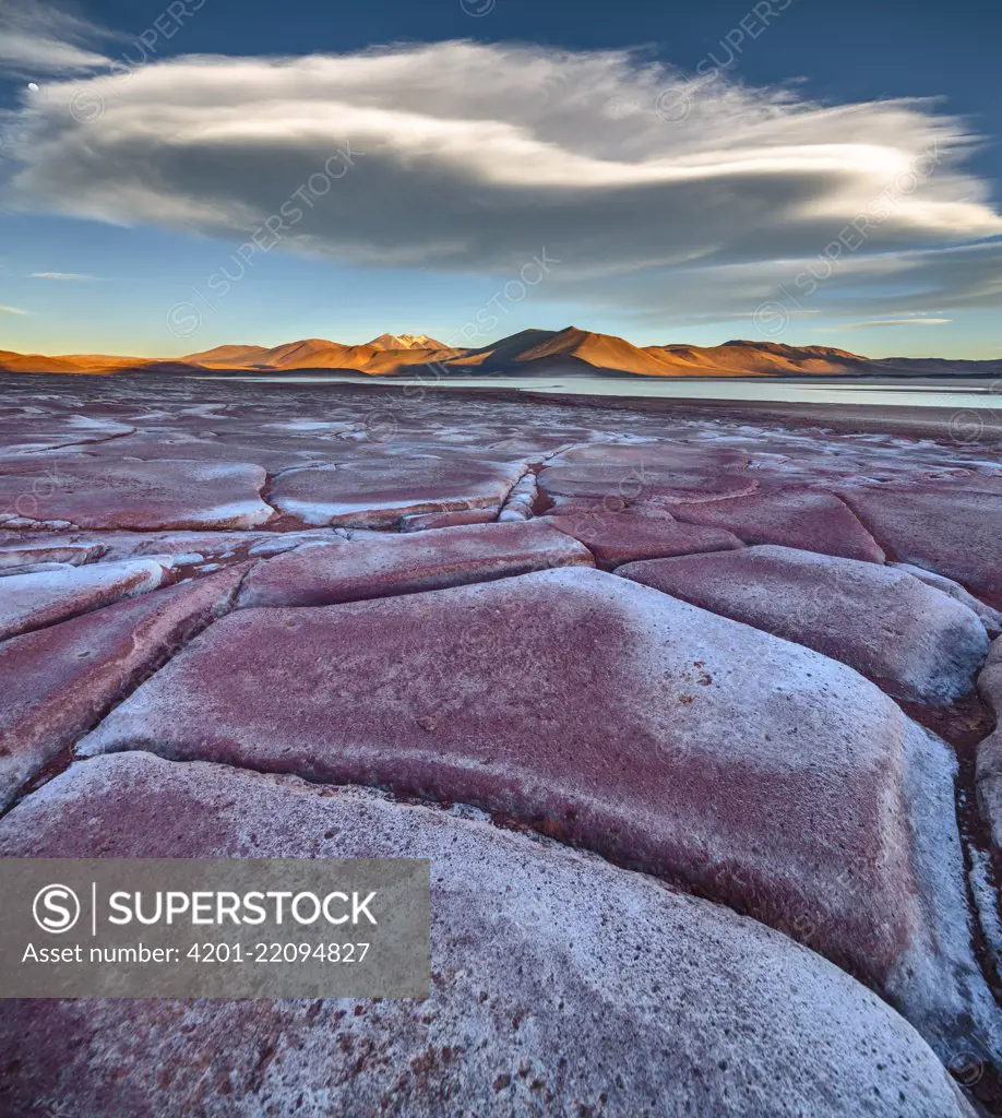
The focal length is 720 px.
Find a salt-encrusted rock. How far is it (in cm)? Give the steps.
Pixel: (837, 613)
Endpoints: (620, 569), (982, 659)
Size in the image = √((982 − 620)² + (659 − 569)²) = 373 px
Actual size ≈ 138.6 cm
Depth = focal length × actual size / size in the image = 720 × 138.6 / 373 = 267.5 cm
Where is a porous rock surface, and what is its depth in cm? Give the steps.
Pixel: (601, 773)
Endpoints: (199, 639), (957, 846)
Size in the image = √((957 − 199)² + (846 − 639)²) = 786 px
Actual size ≈ 205.7 cm
Depth = focal length × actual size / size in the image = 720 × 205.7 / 786 = 188.4 cm
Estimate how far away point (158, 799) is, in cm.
163.9
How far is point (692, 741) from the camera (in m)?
1.860
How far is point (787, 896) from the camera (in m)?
1.480
